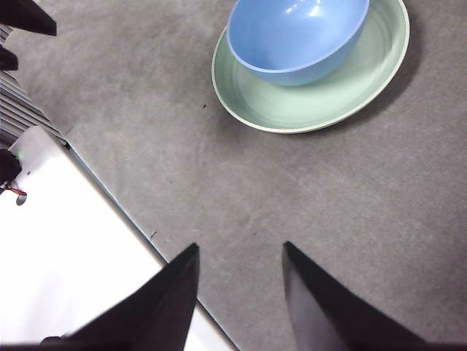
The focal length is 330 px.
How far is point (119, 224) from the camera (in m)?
0.368
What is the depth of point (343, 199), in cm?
29.1
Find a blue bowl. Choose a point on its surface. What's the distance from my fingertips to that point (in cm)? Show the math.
Where the fingertips would meet: at (241, 253), depth ≈ 12.3 cm
Blue bowl: at (290, 42), depth ≈ 36.5 cm
Forward = object depth - fingertip depth = 36.5 - 12.3 = 24.2 cm
Right of the fingertips ≈ 5.6 cm
Down from the fingertips ≈ -17.6 cm
Total distance = √(forward² + right² + down²) = √(24.2² + 5.6² + (-17.6)²) = 30.4 cm
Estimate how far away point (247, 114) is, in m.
0.353
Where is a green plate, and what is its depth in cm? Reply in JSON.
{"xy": [266, 106], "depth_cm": 35.3}
